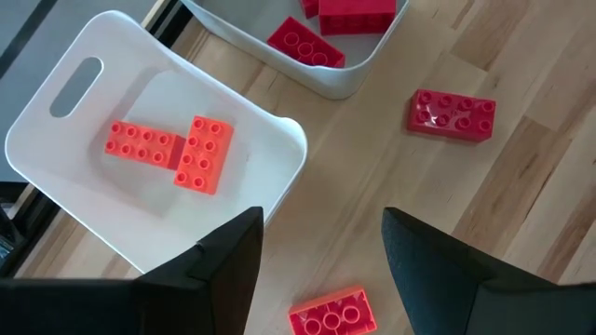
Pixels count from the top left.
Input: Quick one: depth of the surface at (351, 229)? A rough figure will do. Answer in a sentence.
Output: Looking through the camera, the surface at (351, 229) is about 26cm away.
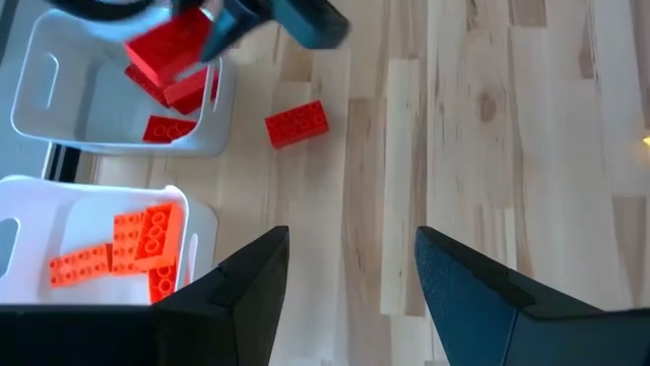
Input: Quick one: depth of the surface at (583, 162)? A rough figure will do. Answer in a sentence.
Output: Looking through the camera, the surface at (583, 162) is about 33cm away.
